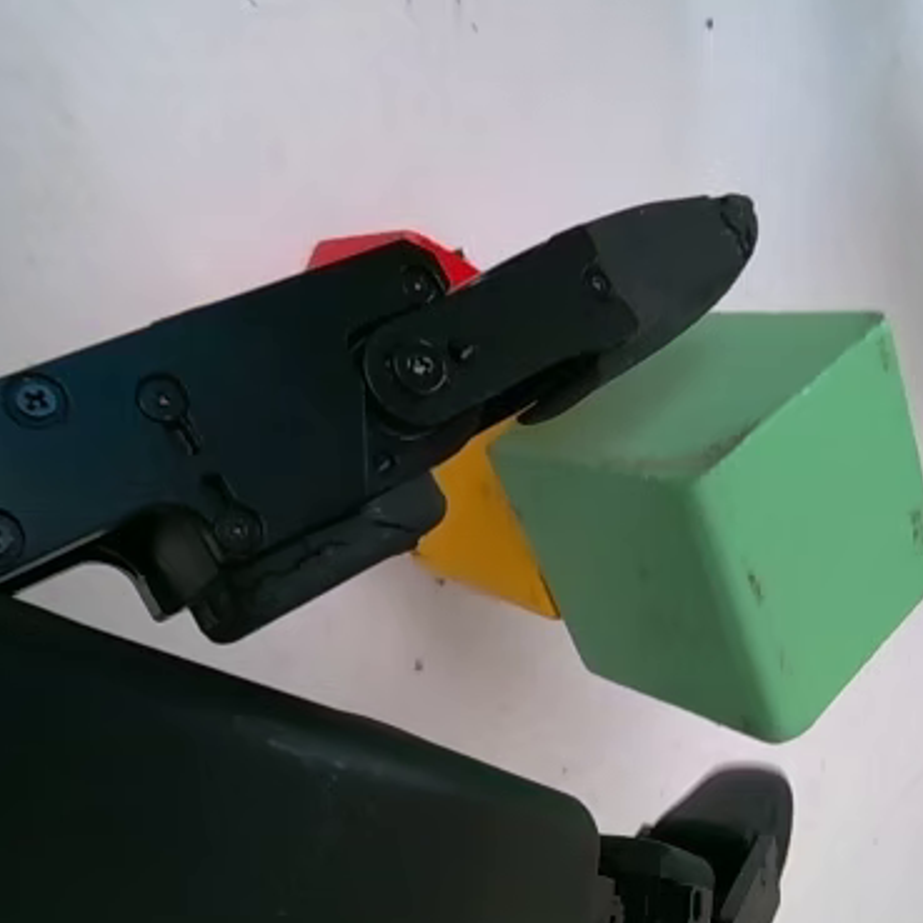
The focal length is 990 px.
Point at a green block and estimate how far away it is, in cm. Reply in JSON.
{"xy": [726, 516], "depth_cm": 12.4}
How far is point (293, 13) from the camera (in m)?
0.223
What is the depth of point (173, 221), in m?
0.216
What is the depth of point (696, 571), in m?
0.129
